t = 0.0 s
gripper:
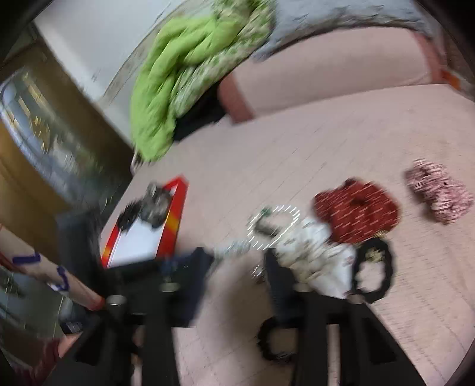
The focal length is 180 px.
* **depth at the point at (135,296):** 2.5 inches.
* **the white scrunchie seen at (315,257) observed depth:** 6.0 inches.
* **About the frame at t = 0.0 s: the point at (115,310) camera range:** 2.1 inches.
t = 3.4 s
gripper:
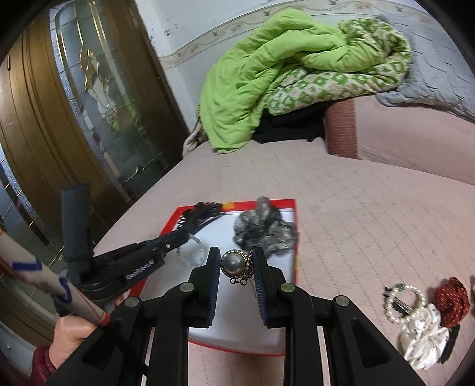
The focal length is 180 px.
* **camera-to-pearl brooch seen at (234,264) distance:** 4.3 inches.
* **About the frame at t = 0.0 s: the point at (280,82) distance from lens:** 17.4 inches.
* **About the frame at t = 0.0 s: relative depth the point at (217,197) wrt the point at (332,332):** 8.8 inches.
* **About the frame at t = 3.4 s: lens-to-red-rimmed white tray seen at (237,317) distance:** 8.0 inches.
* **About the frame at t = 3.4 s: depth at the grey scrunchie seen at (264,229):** 10.4 inches.
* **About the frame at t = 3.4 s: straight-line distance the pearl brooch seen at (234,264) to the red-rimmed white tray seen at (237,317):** 6.0 inches.
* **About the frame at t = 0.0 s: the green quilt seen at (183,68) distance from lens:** 22.5 inches.
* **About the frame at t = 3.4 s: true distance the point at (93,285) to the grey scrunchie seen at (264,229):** 9.0 inches.
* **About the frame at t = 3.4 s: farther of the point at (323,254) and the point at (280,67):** The point at (280,67).
